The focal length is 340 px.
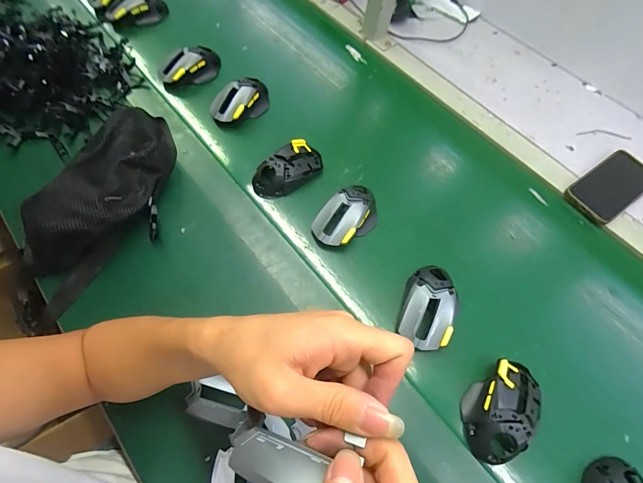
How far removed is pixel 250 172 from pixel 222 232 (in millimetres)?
151

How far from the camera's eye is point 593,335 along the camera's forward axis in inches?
18.07

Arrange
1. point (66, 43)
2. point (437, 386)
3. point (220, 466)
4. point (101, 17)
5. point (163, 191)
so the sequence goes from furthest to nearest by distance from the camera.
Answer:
point (101, 17) > point (66, 43) > point (163, 191) > point (437, 386) > point (220, 466)

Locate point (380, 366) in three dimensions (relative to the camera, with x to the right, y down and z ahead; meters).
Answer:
(0.032, 0.071, 0.190)

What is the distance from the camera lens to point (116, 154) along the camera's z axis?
1.535ft

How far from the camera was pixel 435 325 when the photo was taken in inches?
16.80

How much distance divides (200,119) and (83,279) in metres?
0.320

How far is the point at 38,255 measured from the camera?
41.7 cm

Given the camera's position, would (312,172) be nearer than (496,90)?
Yes

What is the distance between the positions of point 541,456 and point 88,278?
60.8 centimetres

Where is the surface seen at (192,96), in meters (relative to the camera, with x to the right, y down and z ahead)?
(-0.237, -0.262, 0.606)

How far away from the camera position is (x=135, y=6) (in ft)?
2.069

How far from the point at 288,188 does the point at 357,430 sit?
0.397 metres

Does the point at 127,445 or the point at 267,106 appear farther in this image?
the point at 267,106

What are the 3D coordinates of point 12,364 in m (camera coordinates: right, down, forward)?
(-0.239, 0.095, 0.249)

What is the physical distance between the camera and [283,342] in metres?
0.188

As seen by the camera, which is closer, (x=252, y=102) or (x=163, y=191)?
(x=163, y=191)

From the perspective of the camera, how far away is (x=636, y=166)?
1.924 feet

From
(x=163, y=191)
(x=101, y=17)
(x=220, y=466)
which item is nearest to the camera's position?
(x=220, y=466)

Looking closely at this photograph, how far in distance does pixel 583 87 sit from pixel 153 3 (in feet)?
2.780

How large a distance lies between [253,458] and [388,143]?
2.256 feet

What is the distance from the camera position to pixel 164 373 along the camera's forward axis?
27.1 centimetres

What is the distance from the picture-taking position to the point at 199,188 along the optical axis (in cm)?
51.0
